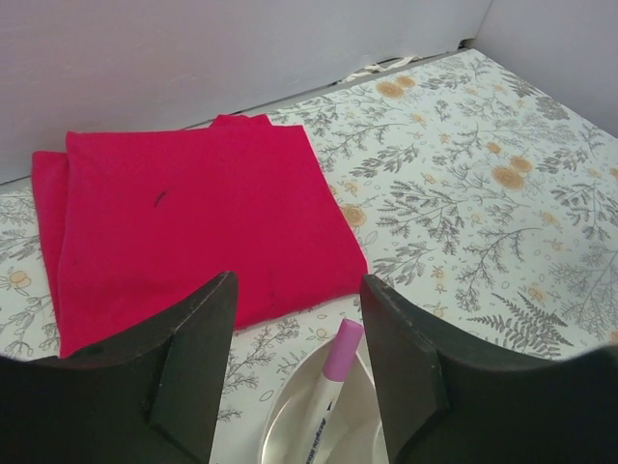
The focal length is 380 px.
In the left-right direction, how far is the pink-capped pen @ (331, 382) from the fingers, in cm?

Right by 1.6 centimeters

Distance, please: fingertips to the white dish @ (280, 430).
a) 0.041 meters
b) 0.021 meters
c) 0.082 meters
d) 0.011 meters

c) 0.082 meters

